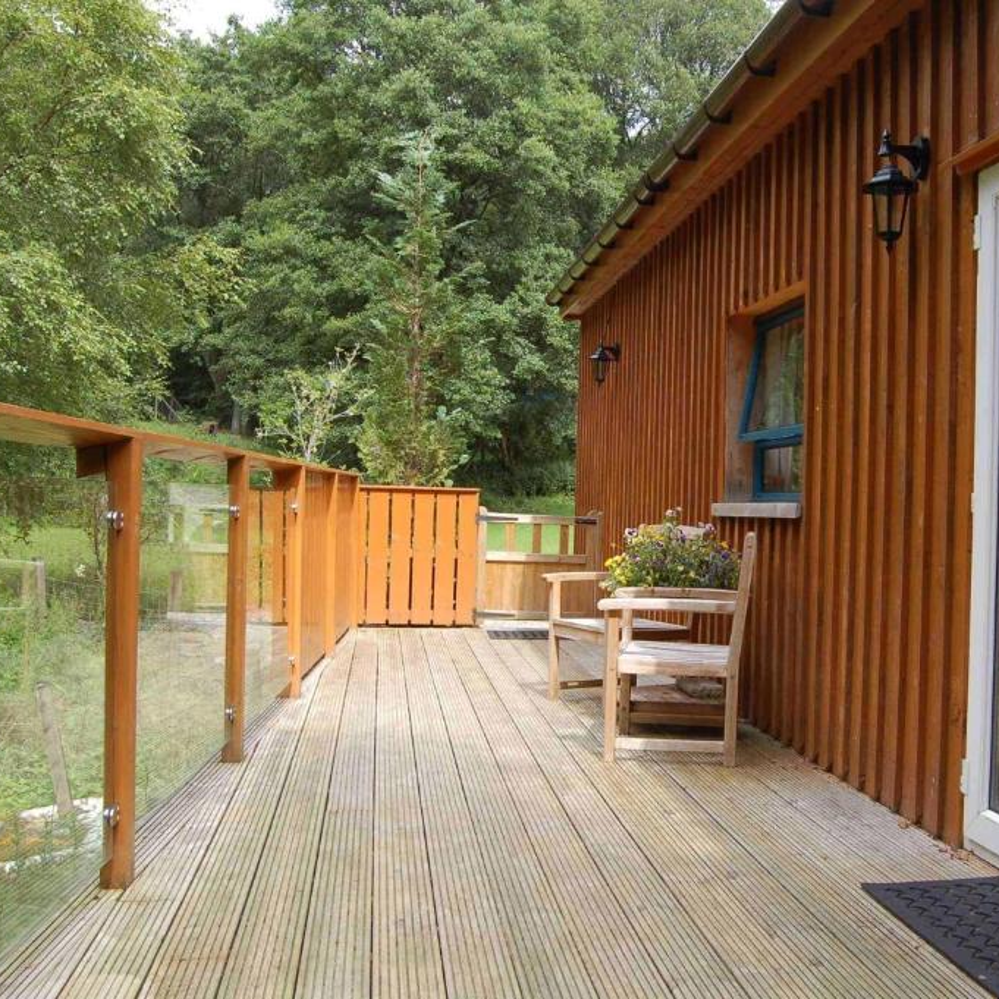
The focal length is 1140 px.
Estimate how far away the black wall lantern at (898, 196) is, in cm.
353.9
